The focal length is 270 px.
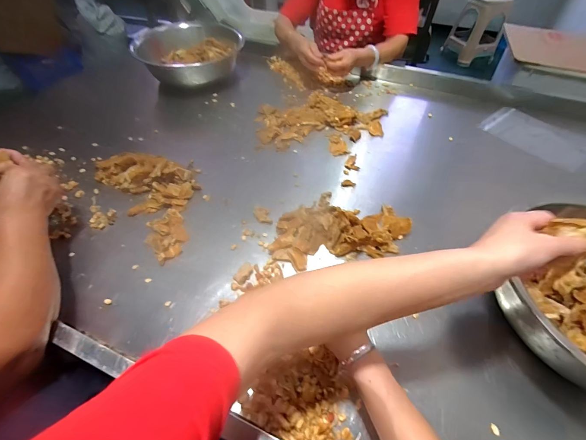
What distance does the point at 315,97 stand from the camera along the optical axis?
33.83 inches

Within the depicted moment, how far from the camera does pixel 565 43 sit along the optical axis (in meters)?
1.895

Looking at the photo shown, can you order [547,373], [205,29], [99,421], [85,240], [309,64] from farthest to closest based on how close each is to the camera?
[205,29] > [309,64] > [85,240] > [547,373] > [99,421]

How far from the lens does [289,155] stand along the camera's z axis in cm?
73.4

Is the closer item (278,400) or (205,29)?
(278,400)

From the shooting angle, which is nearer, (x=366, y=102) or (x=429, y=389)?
(x=429, y=389)

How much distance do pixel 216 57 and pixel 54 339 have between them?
913 mm

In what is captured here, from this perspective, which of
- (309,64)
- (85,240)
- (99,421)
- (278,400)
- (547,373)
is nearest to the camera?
(99,421)

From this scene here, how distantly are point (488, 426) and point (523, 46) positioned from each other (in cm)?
244.5

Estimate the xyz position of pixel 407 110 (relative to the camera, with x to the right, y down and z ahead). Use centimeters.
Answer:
(36.5, -35.0, 86.4)

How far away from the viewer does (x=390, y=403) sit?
0.294m

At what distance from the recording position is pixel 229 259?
53.0 centimetres

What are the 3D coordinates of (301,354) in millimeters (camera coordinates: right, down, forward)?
(12, 192, 388)

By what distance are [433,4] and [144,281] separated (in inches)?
83.40

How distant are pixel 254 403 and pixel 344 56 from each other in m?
0.937

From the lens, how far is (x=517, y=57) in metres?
1.801

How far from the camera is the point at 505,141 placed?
31.62 inches

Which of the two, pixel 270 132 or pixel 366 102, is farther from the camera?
pixel 366 102

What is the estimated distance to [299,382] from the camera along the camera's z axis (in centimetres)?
37.6

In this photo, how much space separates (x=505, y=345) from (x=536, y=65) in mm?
2170

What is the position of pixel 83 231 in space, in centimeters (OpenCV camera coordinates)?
(-45.7, 2.4, 59.3)

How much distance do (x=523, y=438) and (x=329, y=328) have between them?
353 millimetres

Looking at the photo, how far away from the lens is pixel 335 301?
0.232 metres
